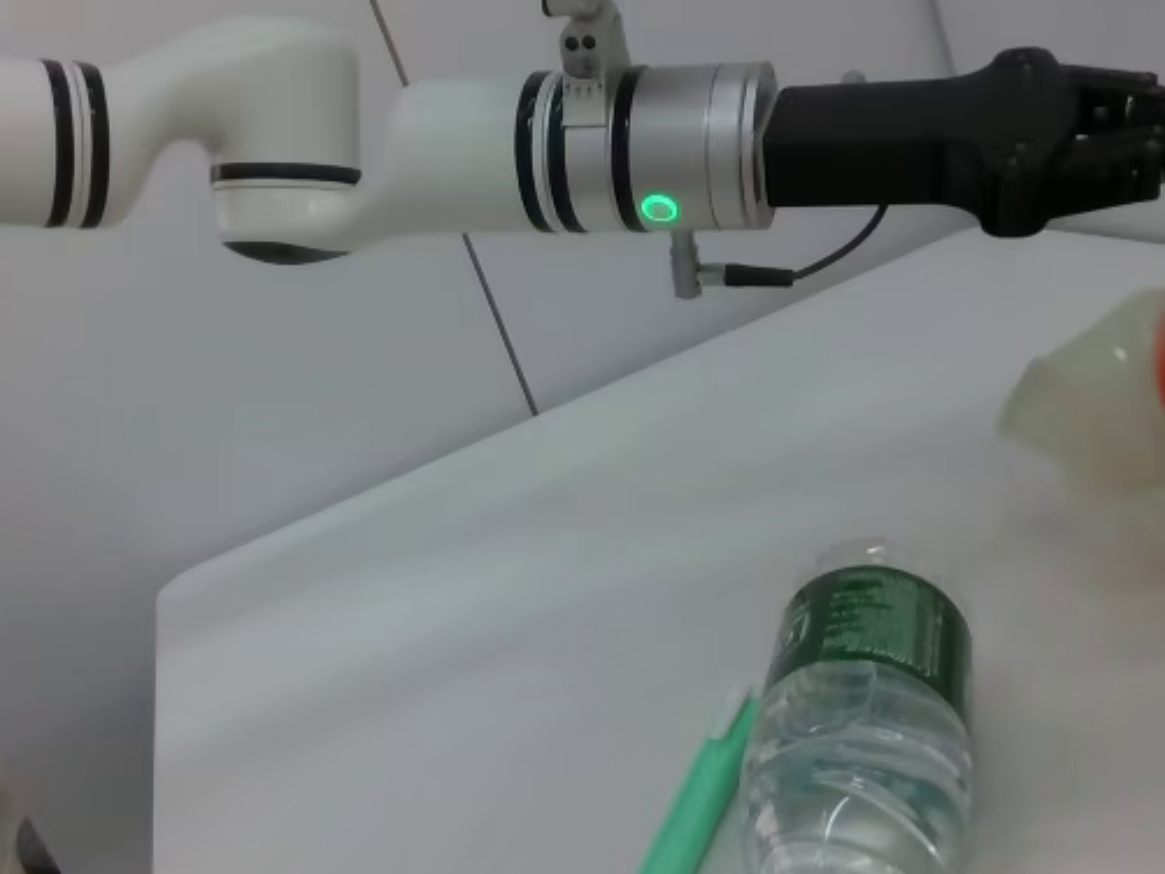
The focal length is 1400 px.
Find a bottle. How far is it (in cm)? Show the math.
Pixel: (854, 791)
Edge pixels: (745, 769), (973, 769)
Size in the image = 973 - 745 = 228 px
Real size ~ 5.9 cm
Depth = focal length * real size / size in the image = 1400 * 5.9 / 228 = 36.2 cm
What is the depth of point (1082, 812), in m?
0.390
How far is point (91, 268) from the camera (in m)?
0.841
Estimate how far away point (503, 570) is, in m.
0.699
